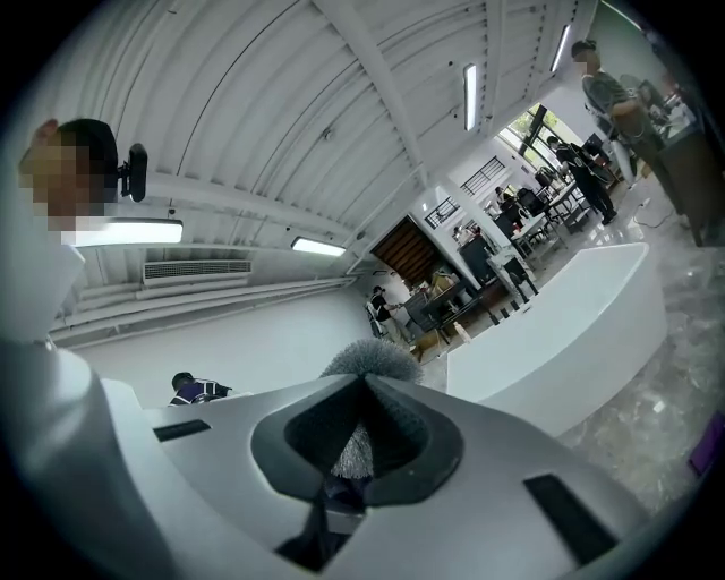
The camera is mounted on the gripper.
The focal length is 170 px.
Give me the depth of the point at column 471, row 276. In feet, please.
10.1 ft
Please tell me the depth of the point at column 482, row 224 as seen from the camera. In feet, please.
8.9 ft
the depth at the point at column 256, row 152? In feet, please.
3.6 ft
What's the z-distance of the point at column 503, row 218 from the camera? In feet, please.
8.6 ft
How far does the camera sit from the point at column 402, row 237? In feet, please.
13.2 ft
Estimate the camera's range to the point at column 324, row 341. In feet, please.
10.0 ft
